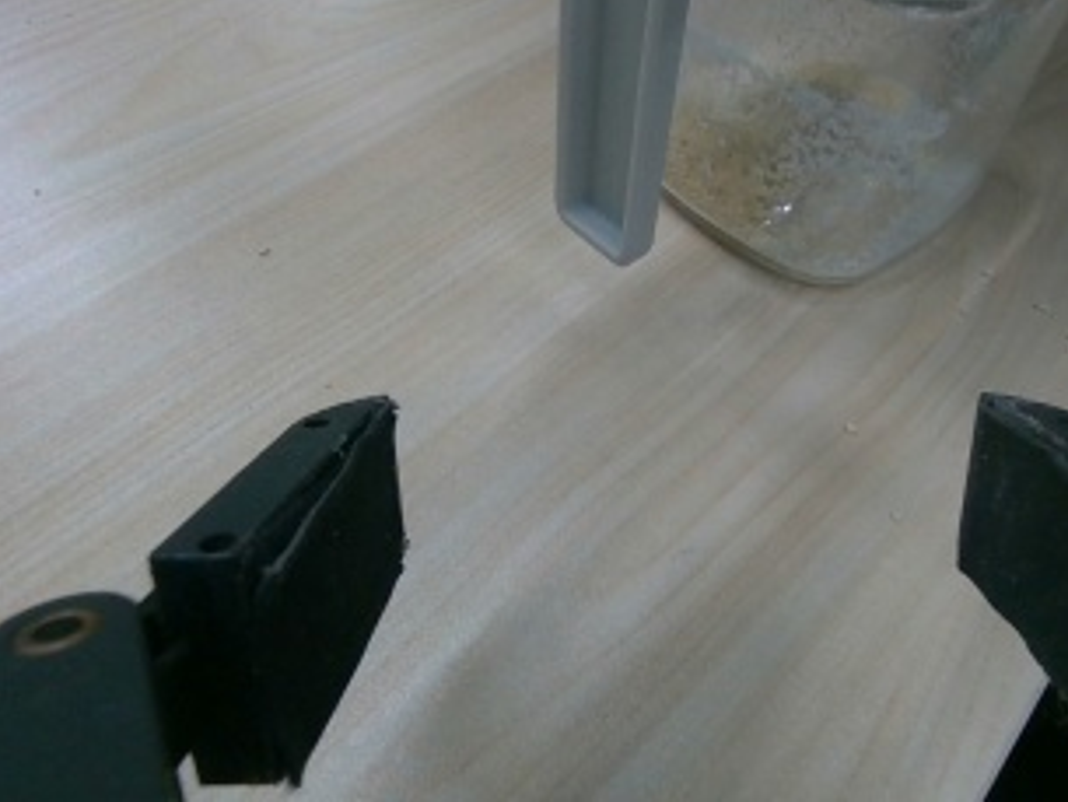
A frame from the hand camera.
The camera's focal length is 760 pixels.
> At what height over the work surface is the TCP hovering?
3.1 cm
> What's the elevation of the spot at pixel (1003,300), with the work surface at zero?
0.0 cm
